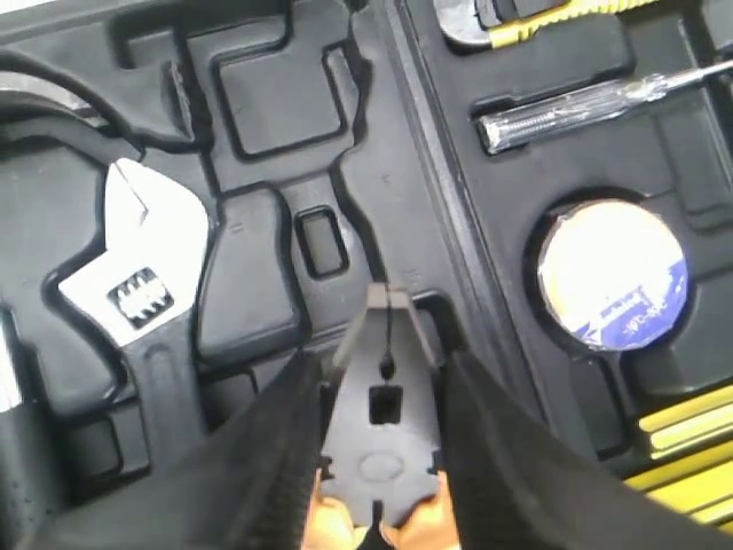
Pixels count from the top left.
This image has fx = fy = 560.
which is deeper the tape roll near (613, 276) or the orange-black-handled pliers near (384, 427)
As for the tape roll near (613, 276) and the orange-black-handled pliers near (384, 427), the farther away is the tape roll.
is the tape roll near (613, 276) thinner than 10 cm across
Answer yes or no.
Yes.
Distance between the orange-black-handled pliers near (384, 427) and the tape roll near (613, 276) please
The segment joining the orange-black-handled pliers near (384, 427) and the tape roll near (613, 276) has a length of 120 mm.
